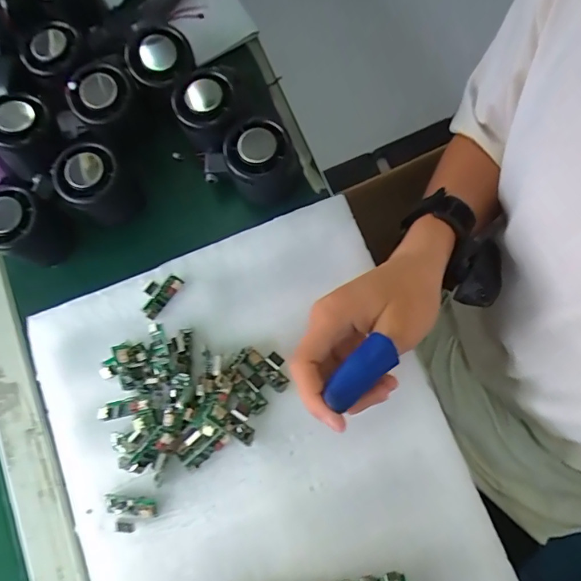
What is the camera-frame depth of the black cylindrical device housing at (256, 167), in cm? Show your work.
Opposite edges: (244, 121), (280, 200)
True size parallel to the image plane ~ 7.3 cm
Size in the image = sqrt((280 - 244)**2 + (200 - 121)**2) = 87 px
Focal length ~ 440 px
Distance = focal length * true size / size in the image = 440 * 7.3 / 87 = 36.9 cm
